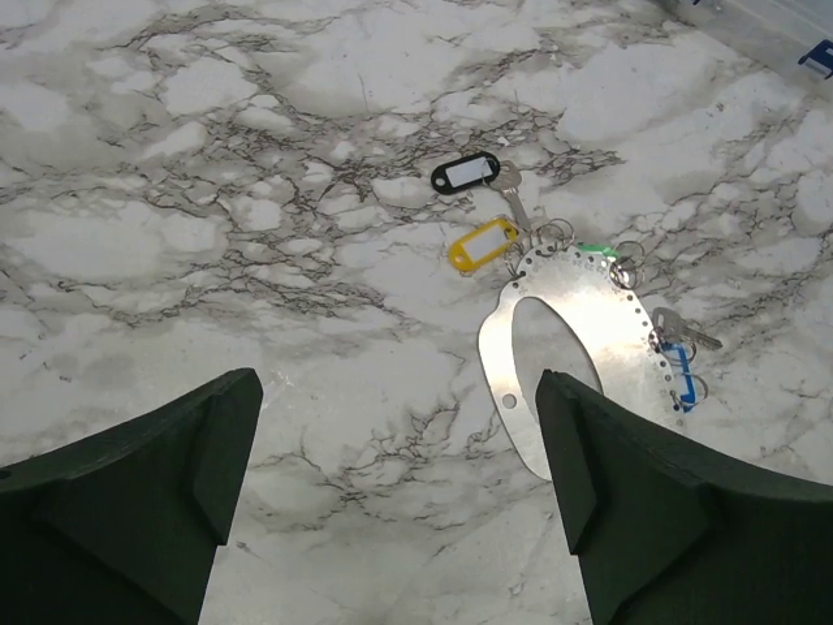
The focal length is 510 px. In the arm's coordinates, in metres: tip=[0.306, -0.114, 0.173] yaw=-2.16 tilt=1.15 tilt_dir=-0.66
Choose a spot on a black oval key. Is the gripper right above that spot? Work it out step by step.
Black oval key: pixel (473, 169)
Where the gripper would land: (365, 423)
Gap right in the image: about 0.067 m
Gap up in the image: about 0.168 m
Image right, in the arm's axes = (cos(yaw), sin(yaw)) = (cos(-2.16), sin(-2.16)) = (-0.556, -0.831)
Image up, in the arm's axes = (-sin(yaw), cos(yaw)) = (0.831, -0.556)
Move = gap right * image right + gap up * image up = 0.067 * (-0.556, -0.831) + 0.168 * (0.831, -0.556) = (0.102, -0.149) m
New position = tip + move = (0.306, -0.114) + (0.102, -0.149) = (0.408, -0.263) m
Distance to move = sqrt(0.102^2 + (-0.149)^2) = 0.181 m
Lined up (within 0.02 m)? 0.181 >= 0.02, so no
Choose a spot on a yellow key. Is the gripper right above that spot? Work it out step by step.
Yellow key: pixel (482, 246)
Where the gripper would land: (365, 423)
Gap right in the image: about 0.072 m
Gap up in the image: about 0.113 m
Image right, in the arm's axes = (cos(yaw), sin(yaw)) = (cos(-2.16), sin(-2.16)) = (-0.556, -0.831)
Image up, in the arm's axes = (-sin(yaw), cos(yaw)) = (0.831, -0.556)
Move = gap right * image right + gap up * image up = 0.072 * (-0.556, -0.831) + 0.113 * (0.831, -0.556) = (0.054, -0.123) m
New position = tip + move = (0.306, -0.114) + (0.054, -0.123) = (0.360, -0.237) m
Distance to move = sqrt(0.054^2 + (-0.123)^2) = 0.134 m
Lined up (within 0.02 m)? 0.134 >= 0.02, so no
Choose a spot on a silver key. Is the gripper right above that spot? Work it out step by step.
Silver key: pixel (672, 326)
Where the gripper would land: (365, 423)
Gap right in the image: about 0.205 m
Gap up in the image: about 0.066 m
Image right, in the arm's axes = (cos(yaw), sin(yaw)) = (cos(-2.16), sin(-2.16)) = (-0.556, -0.831)
Image up, in the arm's axes = (-sin(yaw), cos(yaw)) = (0.831, -0.556)
Move = gap right * image right + gap up * image up = 0.205 * (-0.556, -0.831) + 0.066 * (0.831, -0.556) = (-0.059, -0.207) m
New position = tip + move = (0.306, -0.114) + (-0.059, -0.207) = (0.247, -0.321) m
Distance to move = sqrt((-0.059)^2 + (-0.207)^2) = 0.215 m
Lined up (within 0.02 m)? 0.215 >= 0.02, so no
